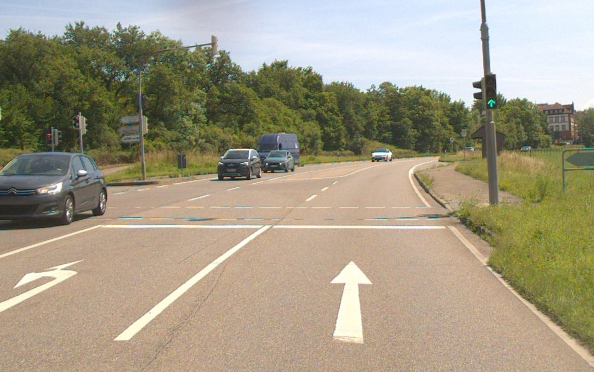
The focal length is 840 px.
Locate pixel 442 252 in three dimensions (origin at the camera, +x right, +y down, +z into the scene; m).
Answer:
(2.19, 0.95, 12.58)

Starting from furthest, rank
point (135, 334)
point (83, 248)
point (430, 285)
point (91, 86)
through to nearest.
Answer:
point (91, 86), point (83, 248), point (430, 285), point (135, 334)

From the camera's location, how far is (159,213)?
21070 millimetres

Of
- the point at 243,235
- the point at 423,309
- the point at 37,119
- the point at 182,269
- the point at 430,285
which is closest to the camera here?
the point at 423,309

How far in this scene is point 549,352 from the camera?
20.9 feet

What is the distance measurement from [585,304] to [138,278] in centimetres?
526

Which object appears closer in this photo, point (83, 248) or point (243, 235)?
point (83, 248)

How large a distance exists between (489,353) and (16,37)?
65544mm

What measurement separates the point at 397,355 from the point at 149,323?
7.87ft

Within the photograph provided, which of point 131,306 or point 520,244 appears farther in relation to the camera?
point 520,244

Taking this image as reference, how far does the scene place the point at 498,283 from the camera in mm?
9735

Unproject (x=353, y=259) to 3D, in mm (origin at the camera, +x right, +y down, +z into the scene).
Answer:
(801, 985, 11810)

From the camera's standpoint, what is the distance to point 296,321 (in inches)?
302

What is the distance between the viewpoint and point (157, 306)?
843 centimetres

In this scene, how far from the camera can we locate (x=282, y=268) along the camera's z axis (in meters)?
11.0

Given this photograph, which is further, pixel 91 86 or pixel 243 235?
pixel 91 86

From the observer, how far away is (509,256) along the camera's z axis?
35.6ft

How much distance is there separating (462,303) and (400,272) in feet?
7.35

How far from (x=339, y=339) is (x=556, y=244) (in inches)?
200

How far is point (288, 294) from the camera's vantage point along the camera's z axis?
361 inches

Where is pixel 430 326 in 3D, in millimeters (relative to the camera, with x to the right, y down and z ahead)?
(1184, 1186, 7416)

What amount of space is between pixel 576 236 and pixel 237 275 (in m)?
4.73

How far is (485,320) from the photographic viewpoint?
25.1 feet
